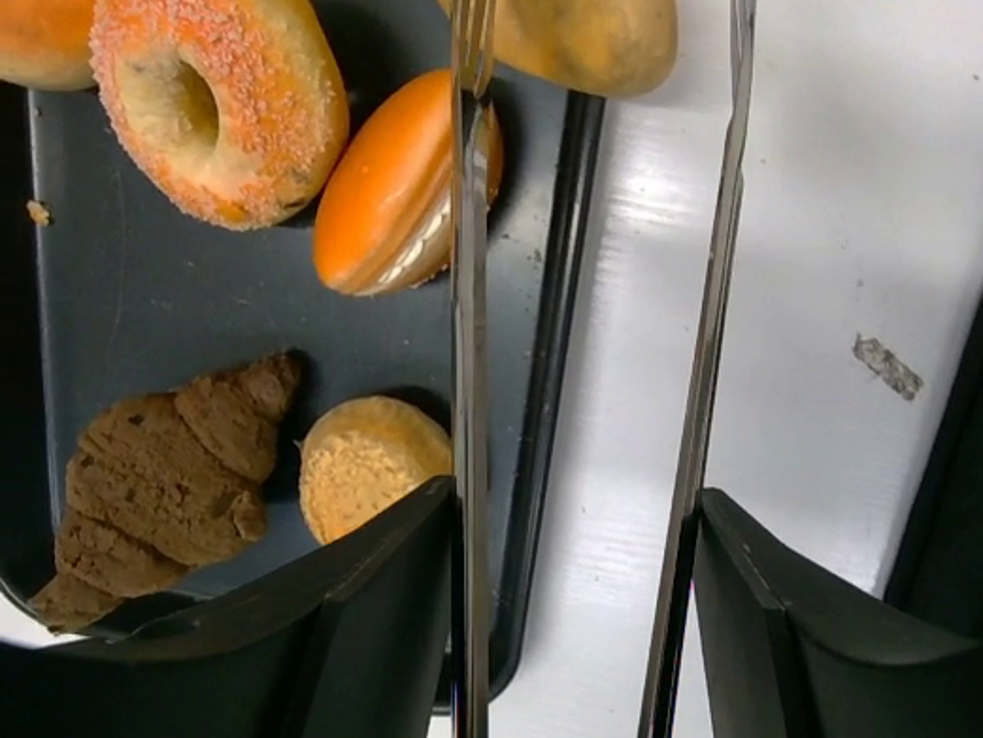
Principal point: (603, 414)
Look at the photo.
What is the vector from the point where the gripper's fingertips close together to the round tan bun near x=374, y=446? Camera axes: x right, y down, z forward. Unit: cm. (-7.6, -0.5, 11.4)
